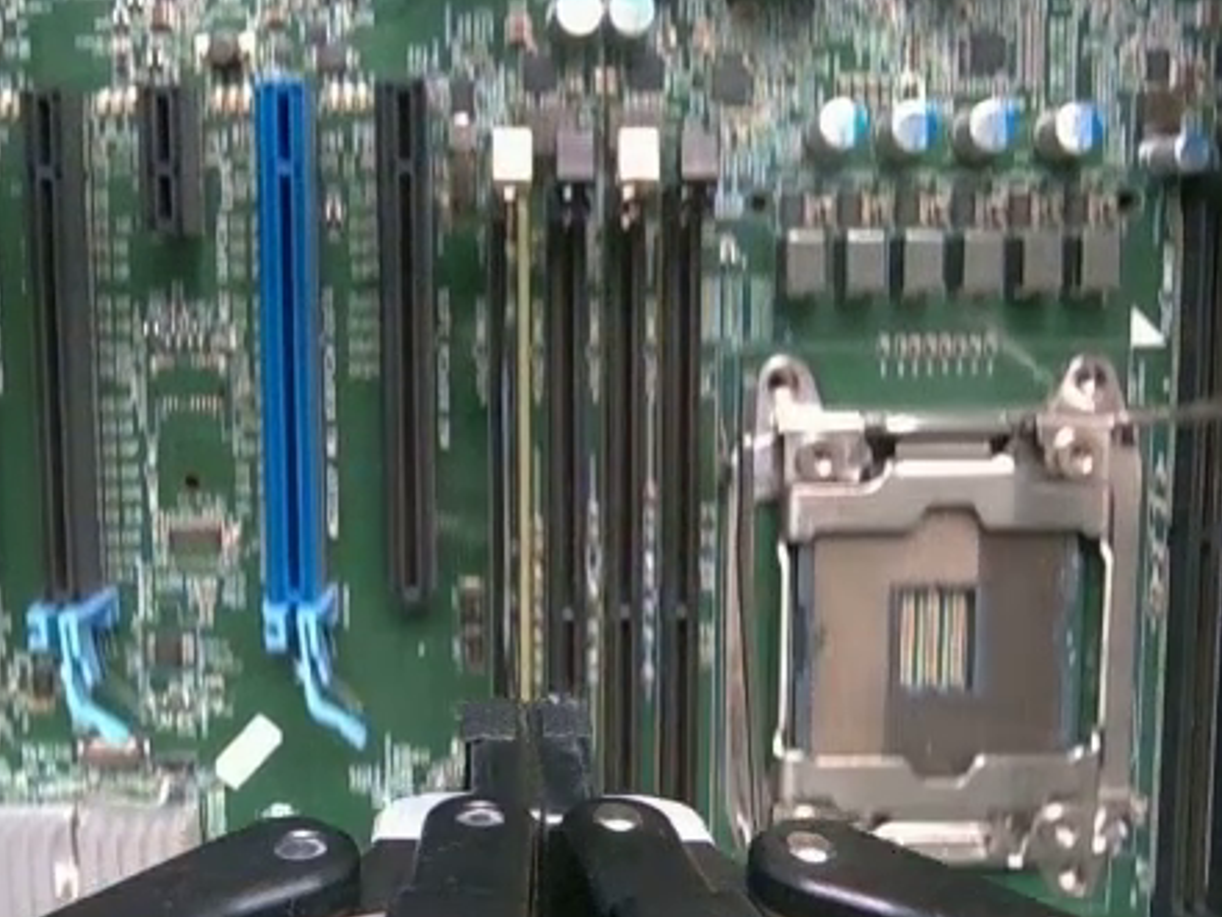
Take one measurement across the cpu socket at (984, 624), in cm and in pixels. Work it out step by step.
Actual size ~ 6.6 cm
Edge pixels: (780, 624), (1134, 624)
Size in the image = 1134 - 780 = 354 px
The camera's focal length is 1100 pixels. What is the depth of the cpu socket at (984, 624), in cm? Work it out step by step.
Distance from the camera = focal length * actual size / size in the image = 1100 * 6.6 / 354 = 20.5 cm
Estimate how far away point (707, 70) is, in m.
0.19
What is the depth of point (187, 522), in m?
0.20
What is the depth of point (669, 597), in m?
0.20
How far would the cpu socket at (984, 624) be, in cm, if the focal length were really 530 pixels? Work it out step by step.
Distance from the camera = focal length * actual size / size in the image = 530 * 6.6 / 354 = 9.9 cm
